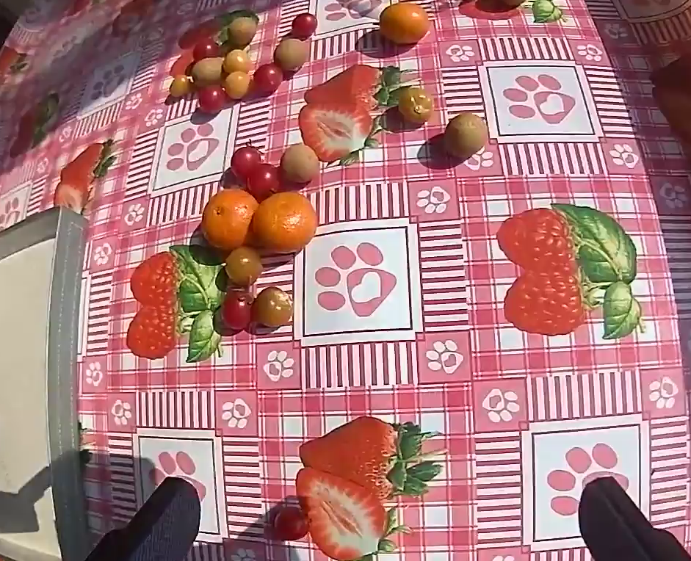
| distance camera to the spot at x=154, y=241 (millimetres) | 321 |
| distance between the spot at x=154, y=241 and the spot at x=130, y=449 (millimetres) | 153 |
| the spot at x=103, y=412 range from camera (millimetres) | 297 |
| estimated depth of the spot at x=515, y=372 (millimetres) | 233 |
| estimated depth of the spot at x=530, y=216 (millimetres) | 255 |
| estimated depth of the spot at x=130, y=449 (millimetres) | 284 |
